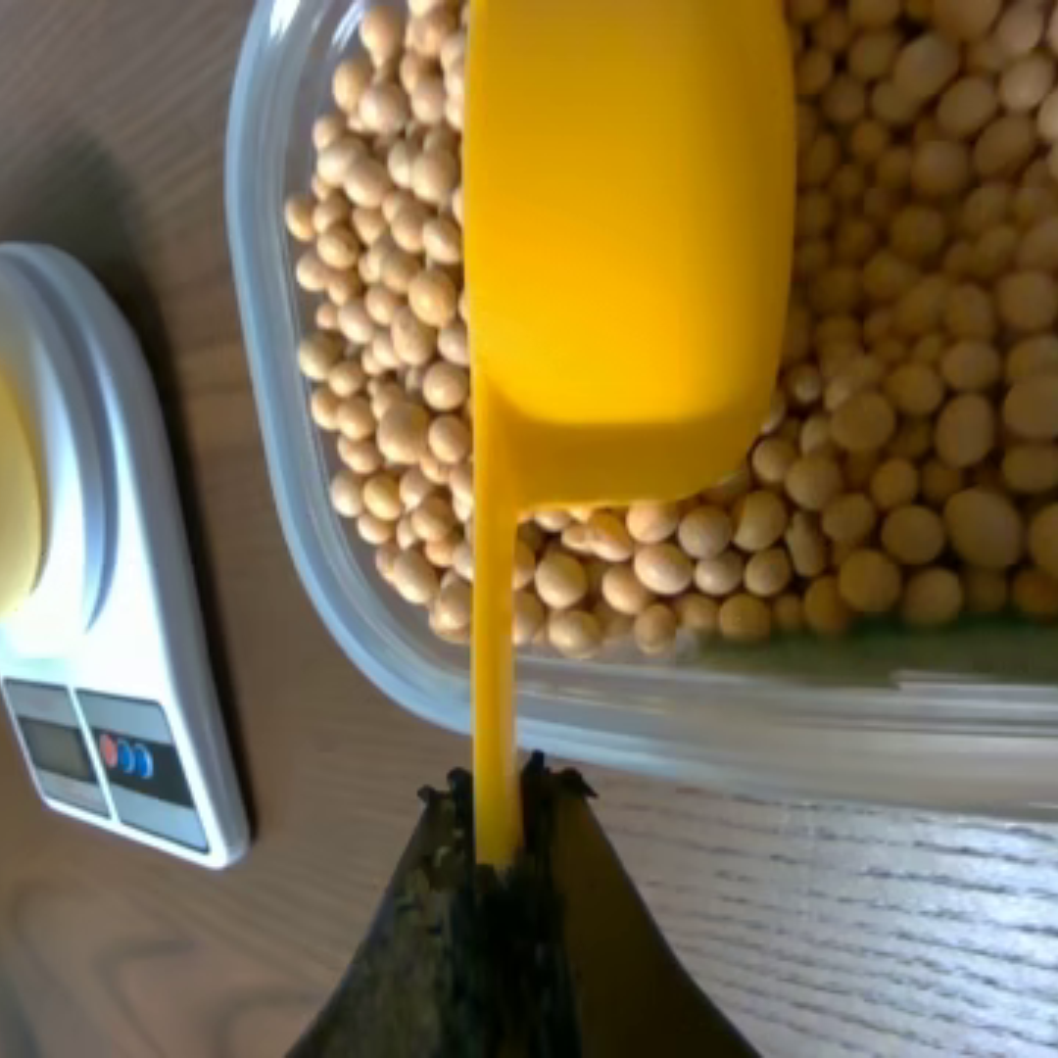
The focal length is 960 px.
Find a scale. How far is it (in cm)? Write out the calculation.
Location: (98, 648)
Endpoints: (12, 246), (145, 845)
Size in pixels = √((145 - 12)² + (845 - 246)²) = 614 px
Actual size ≈ 21.6 cm
Depth = focal length × actual size / size in pixels = 960 × 21.6 / 614 = 33.8 cm
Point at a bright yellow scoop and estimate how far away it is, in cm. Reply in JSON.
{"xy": [668, 380], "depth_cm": 9.7}
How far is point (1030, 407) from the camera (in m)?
0.102
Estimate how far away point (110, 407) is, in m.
0.294
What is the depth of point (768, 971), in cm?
19.3
